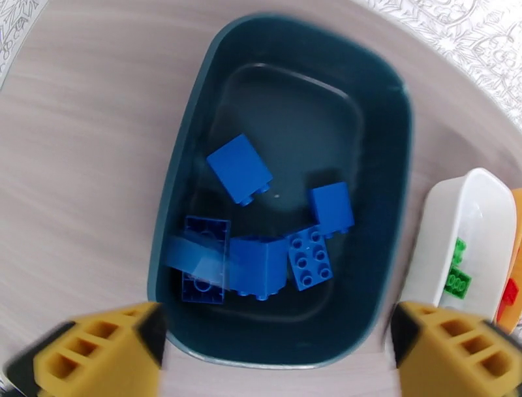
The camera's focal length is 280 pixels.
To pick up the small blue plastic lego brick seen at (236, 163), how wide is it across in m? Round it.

0.03

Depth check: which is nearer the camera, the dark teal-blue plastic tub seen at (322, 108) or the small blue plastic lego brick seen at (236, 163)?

small blue plastic lego brick

